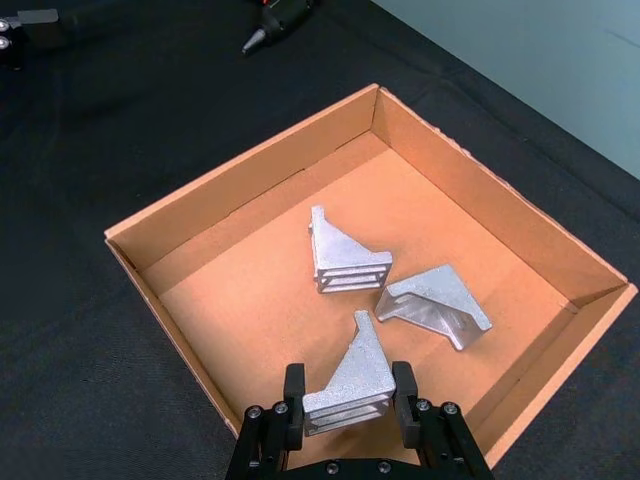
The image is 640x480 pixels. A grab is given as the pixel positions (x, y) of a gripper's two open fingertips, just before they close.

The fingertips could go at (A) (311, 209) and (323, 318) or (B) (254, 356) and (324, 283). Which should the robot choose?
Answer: A

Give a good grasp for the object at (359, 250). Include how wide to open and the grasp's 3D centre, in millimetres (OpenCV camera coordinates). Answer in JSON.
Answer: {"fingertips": [[311, 323], [358, 233]], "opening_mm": 65, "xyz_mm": [10, 20, 232]}

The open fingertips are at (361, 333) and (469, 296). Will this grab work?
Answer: Yes

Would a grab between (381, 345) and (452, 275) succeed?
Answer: Yes

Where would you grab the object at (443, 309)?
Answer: [[345, 335], [479, 288]]

